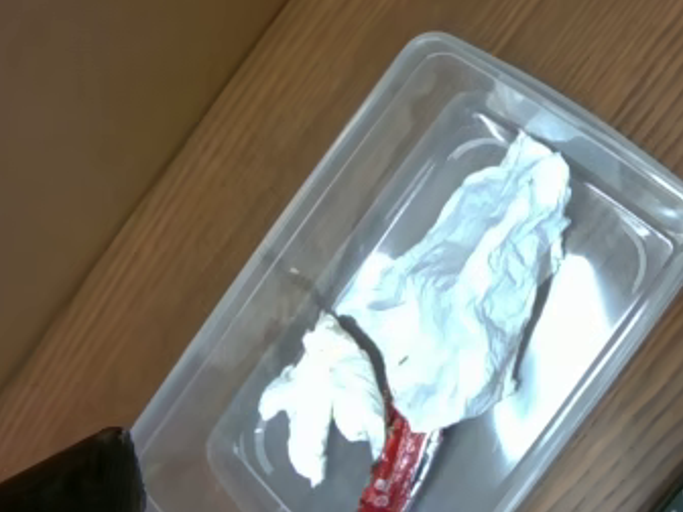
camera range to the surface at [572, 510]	14.9 inches
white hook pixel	not found
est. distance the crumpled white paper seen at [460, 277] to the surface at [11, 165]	11.8 inches
